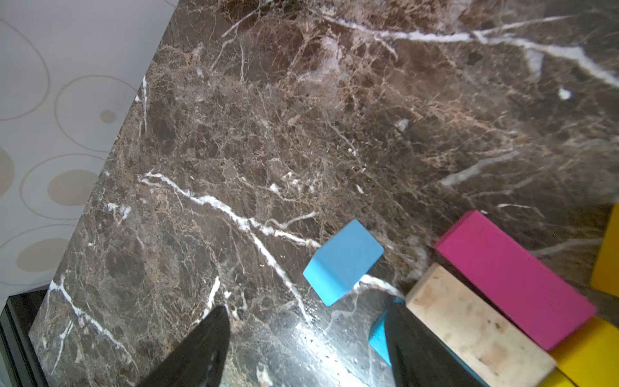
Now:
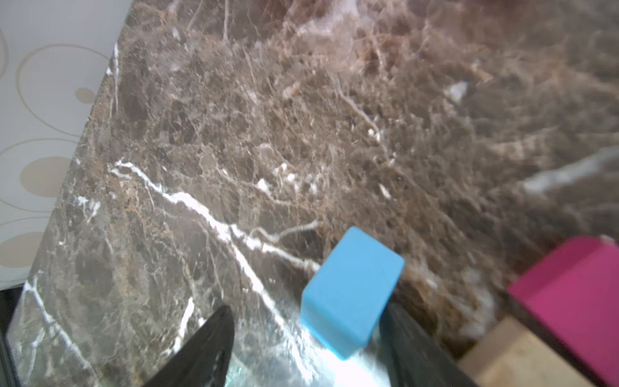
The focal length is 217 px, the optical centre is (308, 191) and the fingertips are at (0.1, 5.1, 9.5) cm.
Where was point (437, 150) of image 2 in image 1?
[391, 162]
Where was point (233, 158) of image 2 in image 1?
[250, 169]
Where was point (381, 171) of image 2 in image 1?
[357, 176]
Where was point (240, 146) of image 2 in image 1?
[255, 160]
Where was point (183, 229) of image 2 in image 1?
[209, 224]
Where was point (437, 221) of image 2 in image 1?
[393, 207]
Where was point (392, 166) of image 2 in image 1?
[364, 173]
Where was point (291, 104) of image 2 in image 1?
[294, 130]
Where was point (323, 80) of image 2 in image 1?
[316, 114]
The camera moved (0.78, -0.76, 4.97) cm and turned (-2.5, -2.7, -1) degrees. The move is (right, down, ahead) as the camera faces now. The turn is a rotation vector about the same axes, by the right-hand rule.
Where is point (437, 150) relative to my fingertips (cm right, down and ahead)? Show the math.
Same point in image 1: (391, 162)
Lens distortion: small
Corrected for the turn = (391, 162) rotated by (2.5, 2.7, 1) degrees = (404, 153)
Disparity in x = 404 - 437 = -33 px
Pixels from centre = 404 - 308 = 96 px
Depth = (focal length · move right - pixels from centre · move ahead) / disparity = (217 · 0.78 - 96 · 4.97) / (-33) = (169.26 - 477.12) / (-33) = -307.86 / (-33) = 9.3 cm
Right of the camera ≈ 5.5 cm
Down from the camera ≈ -1.6 cm
From the fingertips = (right, down, depth) - fingertips = (5.5, -1.6, 9.3) - (0.1, 5.1, 9.5) = (5.4, -6.7, -0.2) cm
Between the fingers? no
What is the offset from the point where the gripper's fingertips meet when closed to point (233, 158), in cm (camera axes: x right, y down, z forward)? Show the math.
Same point in image 1: (250, 169)
Lens distortion: small
Corrected for the turn = (250, 169) rotated by (2.5, 2.7, 1) degrees = (261, 159)
Disparity in x = 261 - 233 = 28 px
Pixels from centre = 261 - 308 = -47 px
Depth = (focal length · move right - pixels from centre · move ahead) / disparity = (217 · 0.78 - (-47) · 4.97) / 28 = (169.26 - (-233.59)) / 28 = 402.85 / 28 = 14.4 cm
Right of the camera = (x - centre x) · depth / focal length = (233 - 308) · 14.4 / 217 = -5.0 cm
Down from the camera = (y - centre y) · depth / focal length = (158 - 191) · 14.4 / 217 = -2.2 cm
From the fingertips = (right, down, depth) - fingertips = (-5.0, -2.2, 14.4) - (0.1, 5.1, 9.5) = (-5.1, -7.3, 4.9) cm
Between the fingers? no
